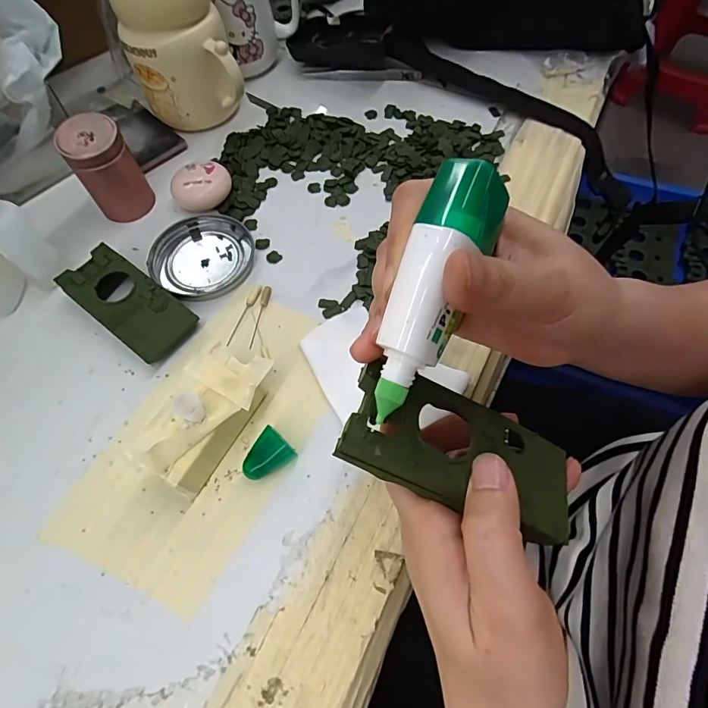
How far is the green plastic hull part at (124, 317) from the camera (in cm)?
32.0
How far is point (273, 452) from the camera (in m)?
0.25
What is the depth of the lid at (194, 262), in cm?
34.7
